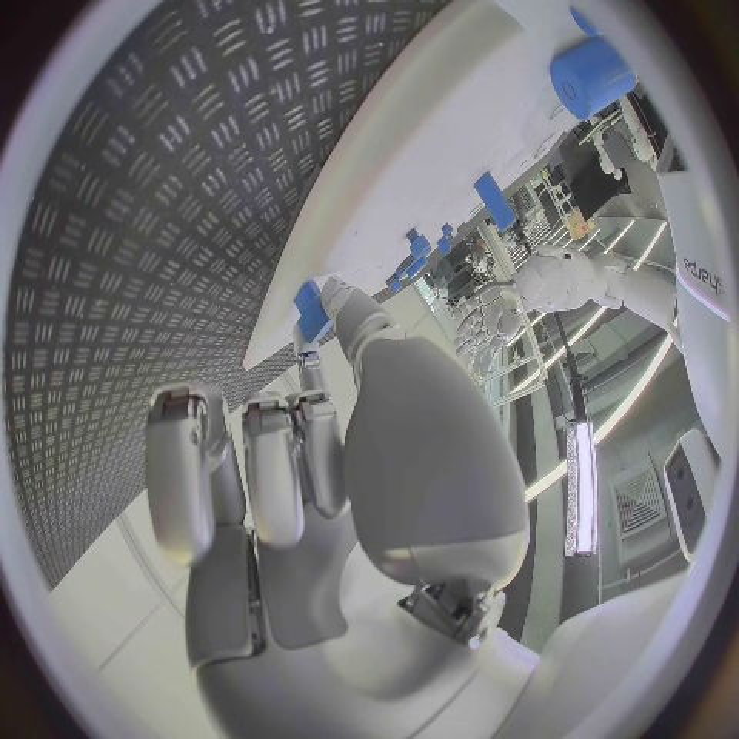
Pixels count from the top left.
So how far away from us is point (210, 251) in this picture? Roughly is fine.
5 centimeters from the camera.
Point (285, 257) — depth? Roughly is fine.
About 8 centimeters from the camera.
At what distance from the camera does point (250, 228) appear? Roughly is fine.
Maybe 6 centimeters.
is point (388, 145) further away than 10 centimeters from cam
nope
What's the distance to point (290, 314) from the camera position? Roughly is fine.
It's roughly 14 centimeters from the lens.
